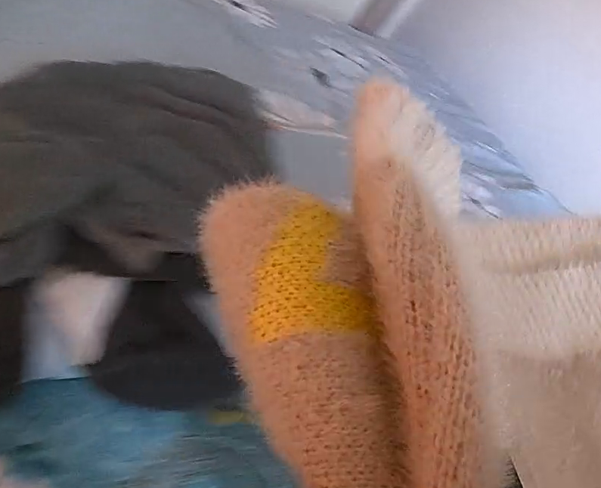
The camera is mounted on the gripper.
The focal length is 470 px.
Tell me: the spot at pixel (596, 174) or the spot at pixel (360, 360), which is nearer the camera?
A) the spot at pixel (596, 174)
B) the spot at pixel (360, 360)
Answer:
B)
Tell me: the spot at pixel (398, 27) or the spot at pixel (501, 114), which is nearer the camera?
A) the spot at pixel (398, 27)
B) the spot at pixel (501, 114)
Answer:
B)
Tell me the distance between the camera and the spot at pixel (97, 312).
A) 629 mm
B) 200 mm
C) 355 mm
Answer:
C)
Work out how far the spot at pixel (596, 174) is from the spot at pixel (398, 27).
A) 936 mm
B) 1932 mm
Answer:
B)
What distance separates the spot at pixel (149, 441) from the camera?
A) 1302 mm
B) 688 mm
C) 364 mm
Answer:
C)
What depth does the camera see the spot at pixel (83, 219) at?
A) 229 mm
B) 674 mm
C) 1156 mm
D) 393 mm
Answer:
D)
